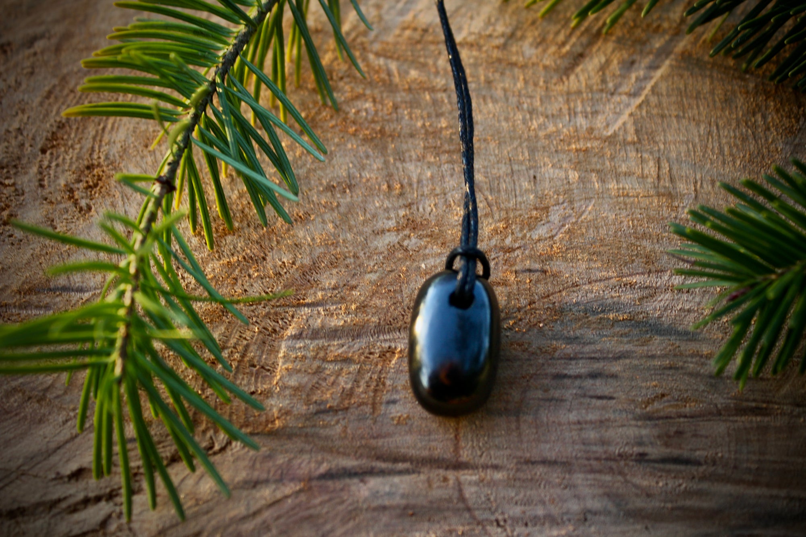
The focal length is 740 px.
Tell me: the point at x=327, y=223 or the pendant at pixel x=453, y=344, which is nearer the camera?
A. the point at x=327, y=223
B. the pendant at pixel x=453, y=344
B. the pendant at pixel x=453, y=344
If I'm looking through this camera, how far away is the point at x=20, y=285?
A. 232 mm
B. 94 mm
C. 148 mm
C. 148 mm
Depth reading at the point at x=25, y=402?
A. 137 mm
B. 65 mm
A. 137 mm
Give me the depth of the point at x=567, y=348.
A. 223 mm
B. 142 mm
B. 142 mm
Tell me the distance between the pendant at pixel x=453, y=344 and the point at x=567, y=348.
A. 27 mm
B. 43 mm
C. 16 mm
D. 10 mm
A. 27 mm
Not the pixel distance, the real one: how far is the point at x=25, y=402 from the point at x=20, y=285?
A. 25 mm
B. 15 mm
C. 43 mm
A. 25 mm
